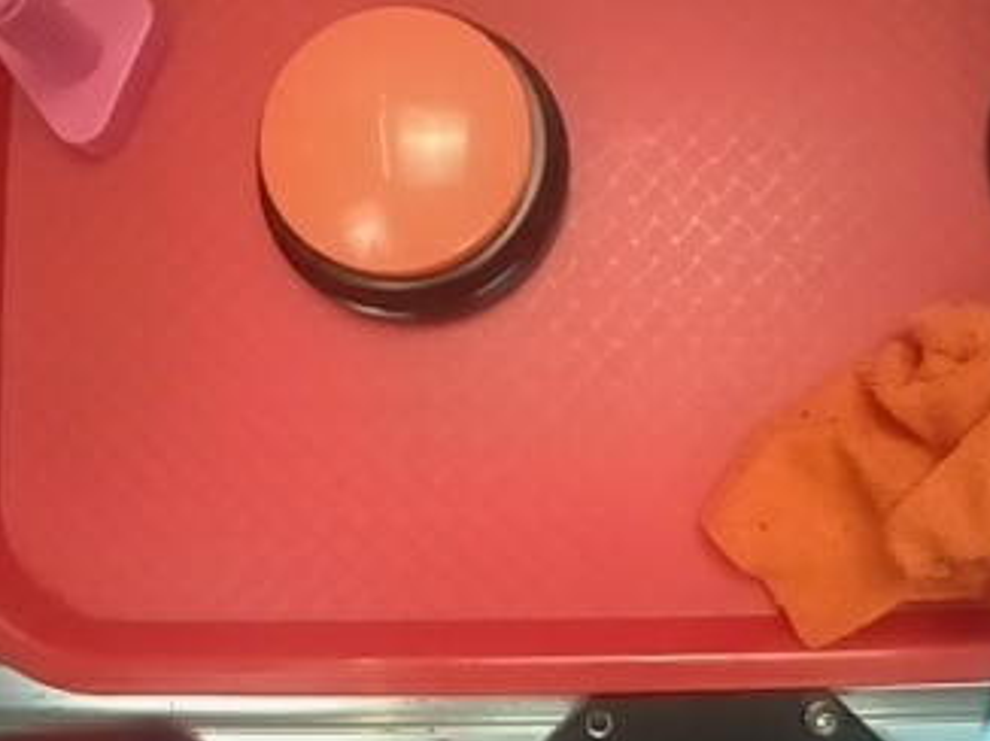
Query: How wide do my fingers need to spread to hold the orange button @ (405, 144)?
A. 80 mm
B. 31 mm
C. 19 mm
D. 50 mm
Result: A. 80 mm
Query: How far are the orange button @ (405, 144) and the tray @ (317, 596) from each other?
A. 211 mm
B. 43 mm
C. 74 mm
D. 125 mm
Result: D. 125 mm
